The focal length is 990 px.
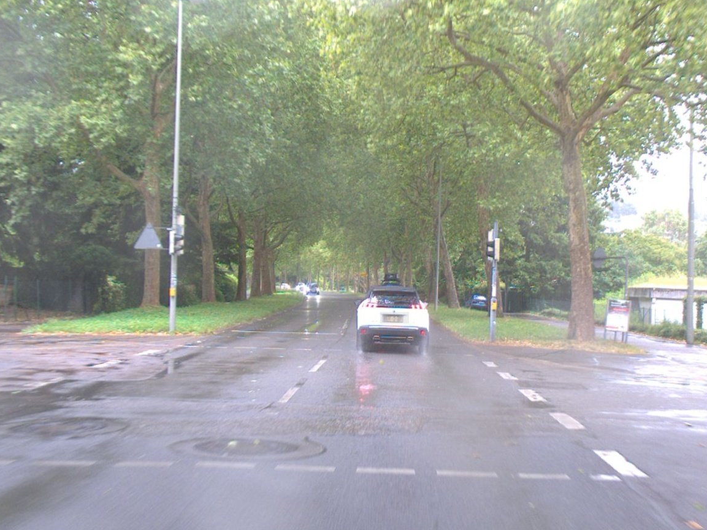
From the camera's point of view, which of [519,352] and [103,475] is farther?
[519,352]

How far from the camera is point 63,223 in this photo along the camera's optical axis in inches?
1918

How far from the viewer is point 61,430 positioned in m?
10.3

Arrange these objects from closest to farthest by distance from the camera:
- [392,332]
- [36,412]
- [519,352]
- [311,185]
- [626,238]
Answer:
[36,412]
[392,332]
[519,352]
[311,185]
[626,238]

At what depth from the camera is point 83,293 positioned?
49.8 m

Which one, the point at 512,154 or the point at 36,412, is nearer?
the point at 36,412

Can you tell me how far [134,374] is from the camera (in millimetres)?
16790

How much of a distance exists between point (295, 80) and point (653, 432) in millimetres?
28768

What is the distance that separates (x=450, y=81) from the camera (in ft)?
109

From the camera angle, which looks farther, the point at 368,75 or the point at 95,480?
the point at 368,75

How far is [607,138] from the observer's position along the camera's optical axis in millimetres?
31185

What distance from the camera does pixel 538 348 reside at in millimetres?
26289

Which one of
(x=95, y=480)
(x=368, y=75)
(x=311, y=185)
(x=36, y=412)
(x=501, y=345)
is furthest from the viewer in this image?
(x=311, y=185)

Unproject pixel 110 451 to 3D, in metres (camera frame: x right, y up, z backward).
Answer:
(-2.20, -1.62, -9.17)

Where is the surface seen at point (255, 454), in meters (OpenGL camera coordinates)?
(-0.88, -1.63, -8.98)

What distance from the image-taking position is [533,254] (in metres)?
70.6

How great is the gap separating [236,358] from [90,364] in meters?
3.14

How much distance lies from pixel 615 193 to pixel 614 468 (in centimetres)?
2645

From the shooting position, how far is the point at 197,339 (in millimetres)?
27485

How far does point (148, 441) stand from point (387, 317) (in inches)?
530

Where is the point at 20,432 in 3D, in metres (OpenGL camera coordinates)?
(-3.39, -1.63, -10.36)

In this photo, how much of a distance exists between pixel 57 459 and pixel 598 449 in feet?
17.1

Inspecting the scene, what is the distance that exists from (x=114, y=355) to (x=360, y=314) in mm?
5740
